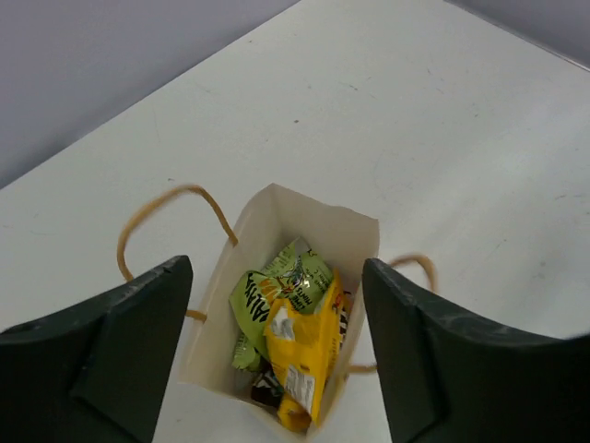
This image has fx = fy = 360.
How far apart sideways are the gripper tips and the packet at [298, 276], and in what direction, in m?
right 0.013 m
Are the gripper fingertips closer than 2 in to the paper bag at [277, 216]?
no
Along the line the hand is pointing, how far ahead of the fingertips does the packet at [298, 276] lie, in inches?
2.9 in
